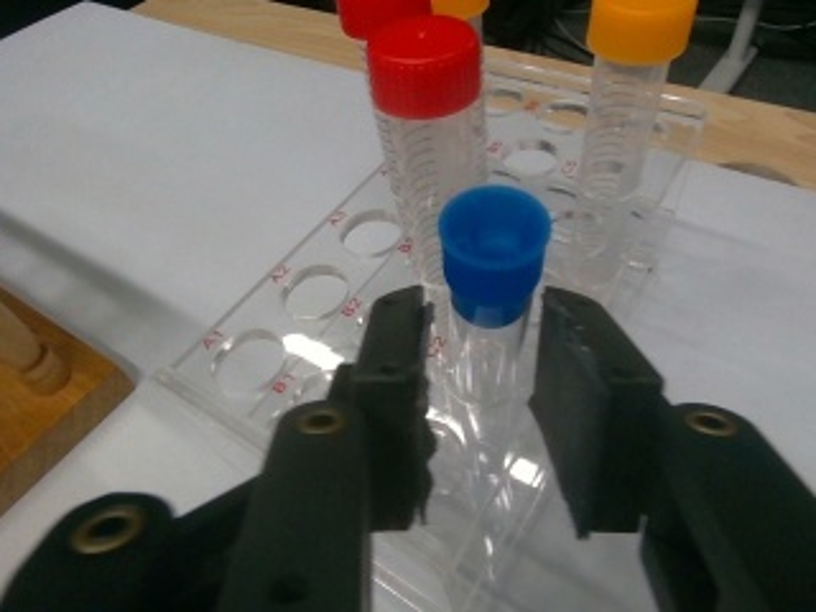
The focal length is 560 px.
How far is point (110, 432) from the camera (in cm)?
20.2
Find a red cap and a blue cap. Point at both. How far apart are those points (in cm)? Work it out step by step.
Red cap: pixel (422, 47), depth ≈ 9.7 cm
Blue cap: pixel (493, 218), depth ≈ 6.9 cm
Gap across the image ≈ 3.5 cm
Depth gap = 9.7 - 6.9 = 2.8 cm
Distance = √(gap across the image² + depth gap²) = √(3.5² + 2.8²) = 4.5 cm
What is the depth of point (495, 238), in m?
0.070
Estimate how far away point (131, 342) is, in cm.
22.9
